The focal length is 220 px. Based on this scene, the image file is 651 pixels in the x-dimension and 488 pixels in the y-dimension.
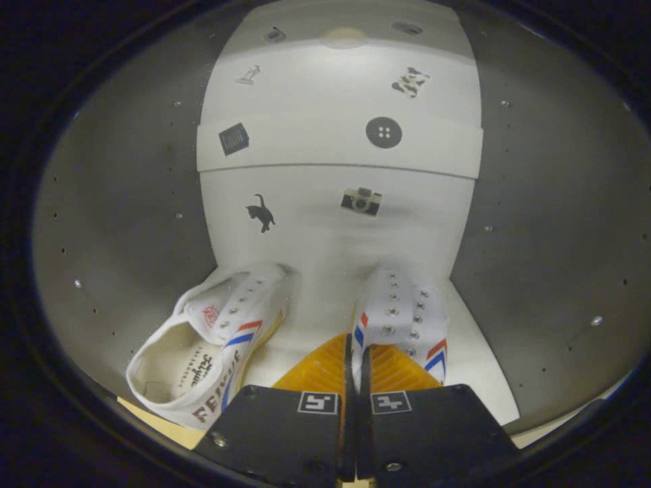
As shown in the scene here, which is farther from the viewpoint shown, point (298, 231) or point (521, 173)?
point (298, 231)

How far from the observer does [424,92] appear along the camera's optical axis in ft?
0.565

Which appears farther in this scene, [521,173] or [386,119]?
[386,119]

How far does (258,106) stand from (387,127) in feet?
0.489

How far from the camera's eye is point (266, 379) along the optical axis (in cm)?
14.7

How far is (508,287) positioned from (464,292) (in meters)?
0.087

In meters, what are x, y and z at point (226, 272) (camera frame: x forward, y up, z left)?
(0.295, -0.045, 0.144)

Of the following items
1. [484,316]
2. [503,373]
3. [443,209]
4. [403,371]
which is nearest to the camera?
[403,371]

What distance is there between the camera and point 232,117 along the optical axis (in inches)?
8.14

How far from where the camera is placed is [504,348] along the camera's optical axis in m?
0.134

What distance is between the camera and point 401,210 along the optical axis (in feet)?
0.790

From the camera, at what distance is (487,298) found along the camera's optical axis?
18.2 cm

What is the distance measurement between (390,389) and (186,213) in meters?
0.281

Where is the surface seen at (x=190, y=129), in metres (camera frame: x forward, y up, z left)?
(0.199, 0.161, 0.172)

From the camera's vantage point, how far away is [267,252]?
28.4cm

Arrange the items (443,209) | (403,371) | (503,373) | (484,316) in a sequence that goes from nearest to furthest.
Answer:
(403,371)
(503,373)
(484,316)
(443,209)

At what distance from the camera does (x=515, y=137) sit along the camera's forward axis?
127 mm

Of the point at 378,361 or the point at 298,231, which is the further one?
the point at 298,231

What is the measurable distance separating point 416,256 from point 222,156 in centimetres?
28.3

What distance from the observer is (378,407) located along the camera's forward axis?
5.8 centimetres

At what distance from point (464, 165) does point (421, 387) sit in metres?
0.253

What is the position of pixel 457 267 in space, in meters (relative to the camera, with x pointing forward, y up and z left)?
(0.259, -0.035, -0.175)

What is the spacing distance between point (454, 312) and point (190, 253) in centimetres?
33.4
